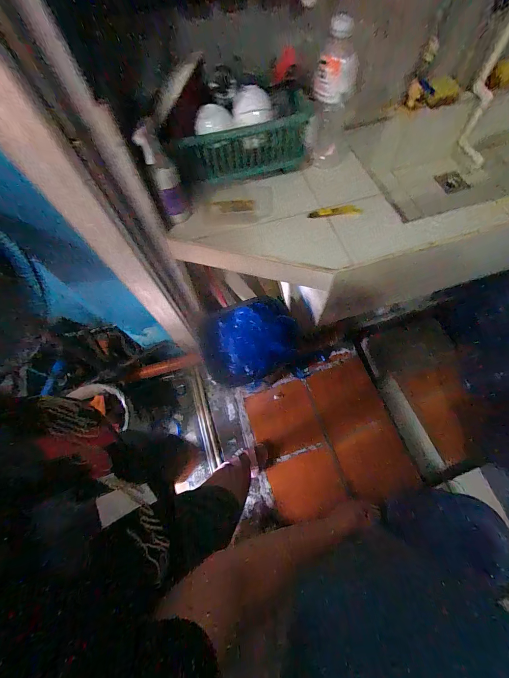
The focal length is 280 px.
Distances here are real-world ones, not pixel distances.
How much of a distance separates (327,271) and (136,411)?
114.2cm

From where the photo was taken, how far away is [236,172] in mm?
718

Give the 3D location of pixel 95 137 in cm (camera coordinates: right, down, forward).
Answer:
(-27.2, -34.8, 48.5)

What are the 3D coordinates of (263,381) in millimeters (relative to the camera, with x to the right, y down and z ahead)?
(47, 198, 1315)

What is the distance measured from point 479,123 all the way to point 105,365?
1.729 metres

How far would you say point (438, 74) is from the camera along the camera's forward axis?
81.4 cm

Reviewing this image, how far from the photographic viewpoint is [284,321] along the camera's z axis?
1140 mm

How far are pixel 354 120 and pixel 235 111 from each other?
0.436 metres

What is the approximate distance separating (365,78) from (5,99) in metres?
0.873

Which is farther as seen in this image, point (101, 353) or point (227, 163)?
point (101, 353)

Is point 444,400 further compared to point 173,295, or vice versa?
point 444,400

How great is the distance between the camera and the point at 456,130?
3.112 feet

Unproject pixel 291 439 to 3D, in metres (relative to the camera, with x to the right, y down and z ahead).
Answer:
(0.166, 0.435, 1.233)

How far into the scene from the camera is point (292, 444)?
122.3cm

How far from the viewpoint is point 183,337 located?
3.916 feet

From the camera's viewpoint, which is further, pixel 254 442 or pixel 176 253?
pixel 254 442

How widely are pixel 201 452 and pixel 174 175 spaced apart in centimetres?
109.0

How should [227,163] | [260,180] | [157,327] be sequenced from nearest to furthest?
[227,163] < [260,180] < [157,327]

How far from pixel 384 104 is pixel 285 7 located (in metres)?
0.447

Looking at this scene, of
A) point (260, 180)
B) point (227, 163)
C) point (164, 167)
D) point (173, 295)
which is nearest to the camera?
point (164, 167)

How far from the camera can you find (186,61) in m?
0.513

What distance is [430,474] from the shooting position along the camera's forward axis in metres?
1.146

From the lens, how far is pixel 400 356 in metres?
1.295
